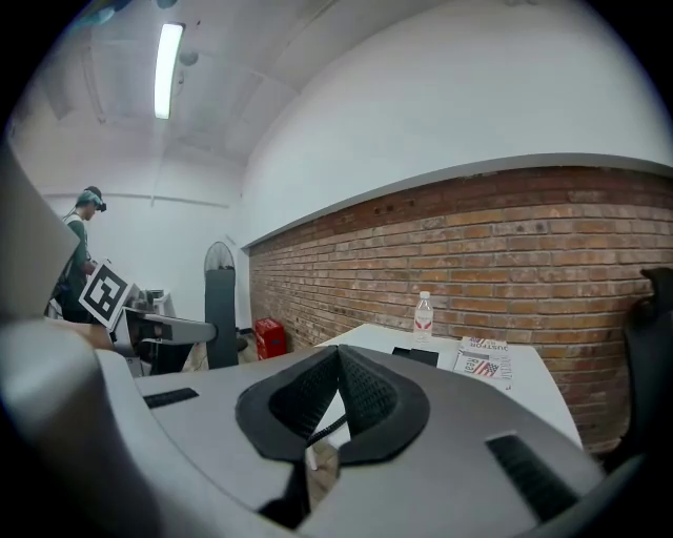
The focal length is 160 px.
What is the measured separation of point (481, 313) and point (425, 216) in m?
0.481

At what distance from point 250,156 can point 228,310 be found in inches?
135.24

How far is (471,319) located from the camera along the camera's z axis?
0.517 m

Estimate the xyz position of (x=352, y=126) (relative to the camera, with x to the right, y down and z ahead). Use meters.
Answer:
(0.093, -0.842, 0.763)

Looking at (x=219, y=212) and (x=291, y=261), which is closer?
(x=291, y=261)

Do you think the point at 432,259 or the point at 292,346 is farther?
the point at 292,346

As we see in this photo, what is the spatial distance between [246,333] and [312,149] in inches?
111.63

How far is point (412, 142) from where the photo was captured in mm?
541

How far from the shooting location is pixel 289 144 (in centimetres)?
130.8

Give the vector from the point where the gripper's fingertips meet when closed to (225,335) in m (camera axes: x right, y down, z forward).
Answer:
(-0.160, 0.050, 0.093)

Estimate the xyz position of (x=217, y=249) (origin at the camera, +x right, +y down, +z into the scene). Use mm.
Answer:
(-1543, -230, 1755)

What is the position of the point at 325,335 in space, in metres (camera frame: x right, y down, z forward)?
(-0.087, 0.513, 1.133)

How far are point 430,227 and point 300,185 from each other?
0.966 metres

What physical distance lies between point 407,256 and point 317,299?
74.9cm

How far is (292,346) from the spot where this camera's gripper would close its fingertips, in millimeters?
1634

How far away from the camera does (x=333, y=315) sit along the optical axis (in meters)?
1.068

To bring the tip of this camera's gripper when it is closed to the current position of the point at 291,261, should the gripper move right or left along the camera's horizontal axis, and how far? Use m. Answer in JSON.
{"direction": "left", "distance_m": 0.423}

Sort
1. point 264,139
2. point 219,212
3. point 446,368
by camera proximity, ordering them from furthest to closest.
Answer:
point 219,212 > point 264,139 > point 446,368

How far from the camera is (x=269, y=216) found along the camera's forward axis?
4.948 feet

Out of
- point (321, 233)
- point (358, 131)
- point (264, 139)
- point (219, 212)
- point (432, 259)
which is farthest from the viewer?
point (219, 212)

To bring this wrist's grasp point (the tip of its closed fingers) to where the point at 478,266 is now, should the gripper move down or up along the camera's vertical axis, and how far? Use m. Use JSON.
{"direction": "up", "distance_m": 0.057}

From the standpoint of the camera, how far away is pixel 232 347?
0.662ft

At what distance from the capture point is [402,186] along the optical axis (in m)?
0.653

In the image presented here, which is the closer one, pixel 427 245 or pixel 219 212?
pixel 427 245

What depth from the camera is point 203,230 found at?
83.08 inches

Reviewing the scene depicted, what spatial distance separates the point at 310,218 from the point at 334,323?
771 mm

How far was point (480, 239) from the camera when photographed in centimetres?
50.3
